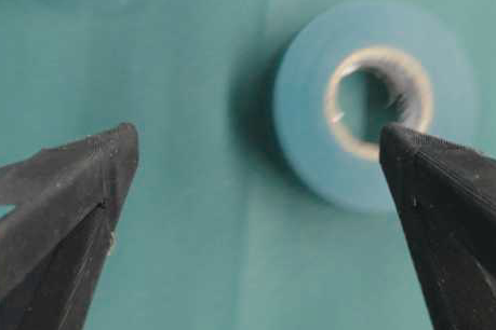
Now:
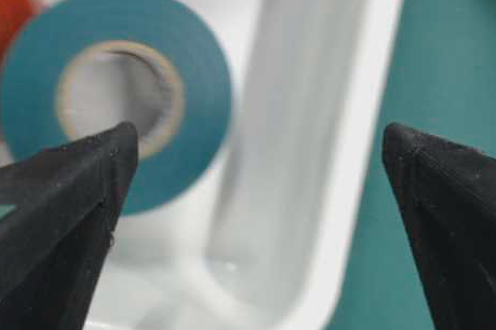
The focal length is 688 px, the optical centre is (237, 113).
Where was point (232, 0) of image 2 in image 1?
out of view
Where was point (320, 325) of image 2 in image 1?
out of view
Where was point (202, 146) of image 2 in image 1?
out of view
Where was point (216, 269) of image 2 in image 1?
out of view
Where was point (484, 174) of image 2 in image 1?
on the gripper
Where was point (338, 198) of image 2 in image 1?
out of view
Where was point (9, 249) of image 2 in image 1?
on the gripper
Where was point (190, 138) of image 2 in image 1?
out of view
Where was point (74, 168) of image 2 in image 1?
on the gripper
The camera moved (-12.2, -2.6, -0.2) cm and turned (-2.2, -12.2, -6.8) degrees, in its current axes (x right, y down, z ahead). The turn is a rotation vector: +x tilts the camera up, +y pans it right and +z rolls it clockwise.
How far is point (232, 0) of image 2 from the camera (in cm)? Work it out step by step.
Match in image 1: out of view, so can't triangulate
Estimated depth ≈ 23.6 cm
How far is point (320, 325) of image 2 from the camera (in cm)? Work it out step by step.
Match in image 1: out of view, so can't triangulate
Estimated depth ≈ 19.1 cm
